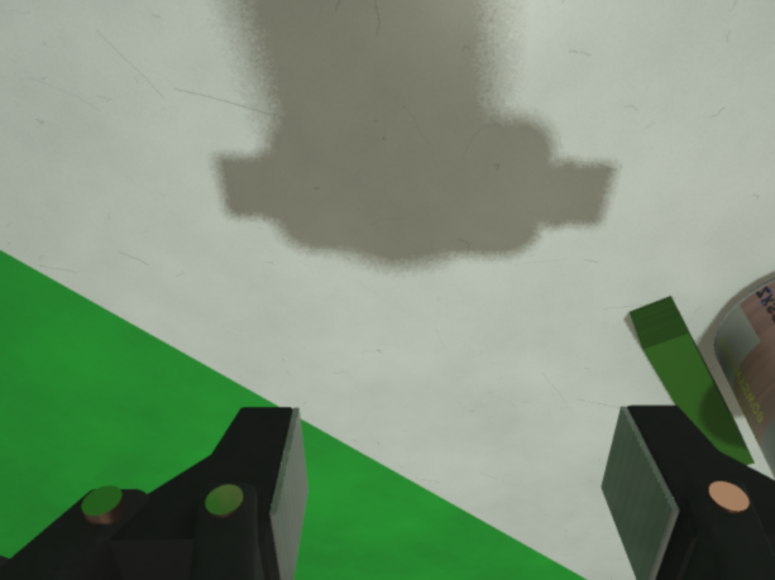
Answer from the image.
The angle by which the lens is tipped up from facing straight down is 42°.
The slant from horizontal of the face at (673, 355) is 0°.
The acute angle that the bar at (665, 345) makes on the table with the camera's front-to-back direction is 40°.
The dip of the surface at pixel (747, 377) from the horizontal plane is 90°.
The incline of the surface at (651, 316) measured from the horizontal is 90°.
